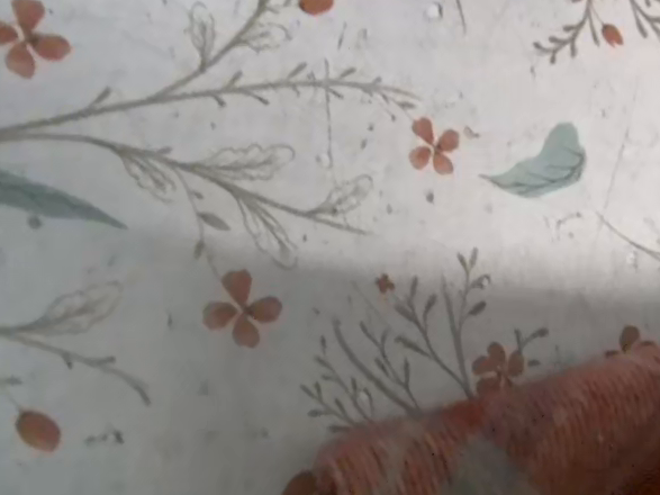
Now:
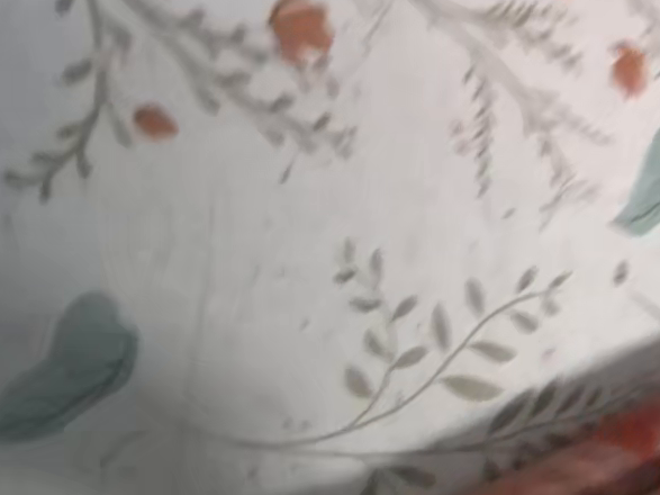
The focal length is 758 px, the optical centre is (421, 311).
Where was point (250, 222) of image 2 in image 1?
[655, 108]
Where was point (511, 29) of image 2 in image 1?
out of view
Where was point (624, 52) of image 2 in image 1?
out of view
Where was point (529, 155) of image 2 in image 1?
out of view
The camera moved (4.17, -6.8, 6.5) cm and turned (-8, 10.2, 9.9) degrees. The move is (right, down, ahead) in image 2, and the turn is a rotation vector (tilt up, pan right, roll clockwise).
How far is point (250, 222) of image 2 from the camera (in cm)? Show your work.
Same point in image 1: (655, 108)
Lens distortion: small, but non-square pixels can throw off triangulation
Depth by eye ≈ 12.5 cm
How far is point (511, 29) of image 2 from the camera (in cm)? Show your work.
Same point in image 1: out of view, so can't triangulate
Depth by eye ≈ 15.3 cm
